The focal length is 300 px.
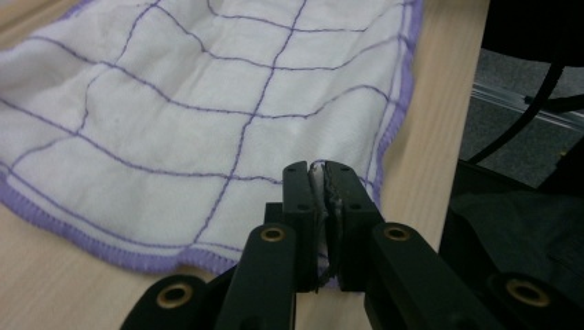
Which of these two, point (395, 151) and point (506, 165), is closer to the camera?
point (395, 151)

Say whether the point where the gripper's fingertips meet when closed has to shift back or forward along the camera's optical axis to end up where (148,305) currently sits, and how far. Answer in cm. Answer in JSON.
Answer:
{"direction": "back", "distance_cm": 6.1}

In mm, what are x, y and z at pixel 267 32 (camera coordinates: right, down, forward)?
(-17, -95, 214)

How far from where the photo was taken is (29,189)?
0.138 m

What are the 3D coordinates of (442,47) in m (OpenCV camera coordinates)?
(0.111, -0.087, 0.219)

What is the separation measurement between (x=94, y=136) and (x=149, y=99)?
0.116 ft

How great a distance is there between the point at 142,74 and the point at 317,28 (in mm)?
124

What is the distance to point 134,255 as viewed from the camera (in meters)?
0.125

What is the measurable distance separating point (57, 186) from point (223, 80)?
0.103 metres

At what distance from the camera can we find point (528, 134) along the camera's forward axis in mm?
1031

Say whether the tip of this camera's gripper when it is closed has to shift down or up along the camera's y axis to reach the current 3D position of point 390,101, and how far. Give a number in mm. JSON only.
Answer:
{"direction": "up", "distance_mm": 43}

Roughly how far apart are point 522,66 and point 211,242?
4.930ft

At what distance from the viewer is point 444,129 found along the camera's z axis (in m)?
0.175

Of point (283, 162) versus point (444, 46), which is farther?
point (444, 46)

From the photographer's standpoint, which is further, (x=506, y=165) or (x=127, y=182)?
(x=506, y=165)

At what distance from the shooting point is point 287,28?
21.8cm

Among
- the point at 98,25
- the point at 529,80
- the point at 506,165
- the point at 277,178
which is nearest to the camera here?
the point at 277,178

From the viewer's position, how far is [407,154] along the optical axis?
0.537 ft

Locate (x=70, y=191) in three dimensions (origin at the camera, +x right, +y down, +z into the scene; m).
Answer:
(-0.104, 0.012, 0.139)

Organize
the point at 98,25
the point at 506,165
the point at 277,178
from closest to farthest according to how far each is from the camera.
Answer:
the point at 277,178 < the point at 98,25 < the point at 506,165

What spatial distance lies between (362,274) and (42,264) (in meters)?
0.129

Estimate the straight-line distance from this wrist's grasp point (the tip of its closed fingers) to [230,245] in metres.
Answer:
0.049

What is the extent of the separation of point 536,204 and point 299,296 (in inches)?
9.24

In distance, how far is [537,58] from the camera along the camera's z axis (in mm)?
1040

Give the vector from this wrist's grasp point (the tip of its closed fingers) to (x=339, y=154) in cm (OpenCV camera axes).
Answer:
(1.2, -1.2, 2.3)

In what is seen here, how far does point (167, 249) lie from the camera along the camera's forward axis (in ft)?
0.418

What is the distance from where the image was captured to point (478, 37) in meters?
0.229
